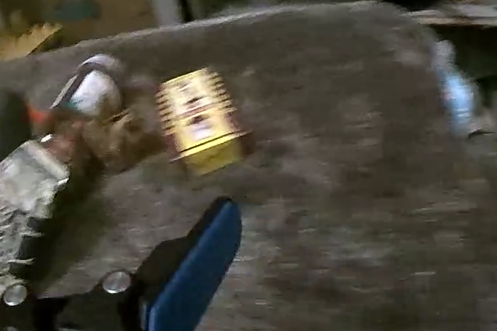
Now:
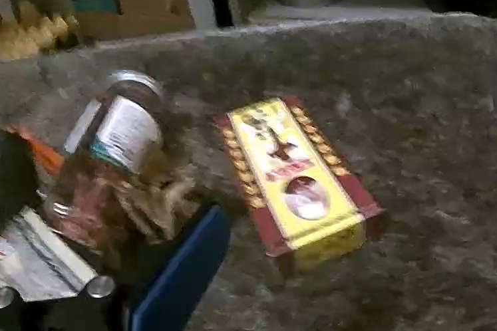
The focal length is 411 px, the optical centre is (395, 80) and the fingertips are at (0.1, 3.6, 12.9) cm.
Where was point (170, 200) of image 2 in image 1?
[114, 130]
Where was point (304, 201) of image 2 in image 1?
[200, 128]
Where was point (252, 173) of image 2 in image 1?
[170, 115]
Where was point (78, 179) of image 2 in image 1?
[57, 124]
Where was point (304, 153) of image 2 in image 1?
[209, 101]
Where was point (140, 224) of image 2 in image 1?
[97, 151]
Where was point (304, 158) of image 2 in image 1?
[208, 104]
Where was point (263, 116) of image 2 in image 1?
[189, 79]
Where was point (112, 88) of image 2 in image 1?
[83, 67]
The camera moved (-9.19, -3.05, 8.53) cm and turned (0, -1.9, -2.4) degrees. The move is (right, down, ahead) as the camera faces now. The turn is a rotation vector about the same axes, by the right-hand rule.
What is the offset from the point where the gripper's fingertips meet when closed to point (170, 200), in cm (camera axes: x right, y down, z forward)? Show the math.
Match in image 1: (114, 130)
Lens distortion: too large to triangulate
Depth by eye ≈ 17.5 cm
Right of the camera ≈ -11.2 cm
Down from the camera ≈ 6.0 cm
Offset = (right, down, depth) - fingertips = (-11.2, 6.0, 17.5) - (0.1, 3.6, 12.9) = (-11.3, 2.4, 4.6) cm
Would the fingertips close on that exact spot? no
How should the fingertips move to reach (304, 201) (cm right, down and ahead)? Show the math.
Match in image 1: (200, 128)
Lens distortion: too large to triangulate
Depth by eye ≈ 19.5 cm
Right of the camera ≈ -4.6 cm
Down from the camera ≈ 6.0 cm
Offset = (right, down, depth) - fingertips = (-4.6, 6.0, 19.5) - (0.1, 3.6, 12.9) = (-4.7, 2.4, 6.6) cm
Would the fingertips close on that exact spot? no
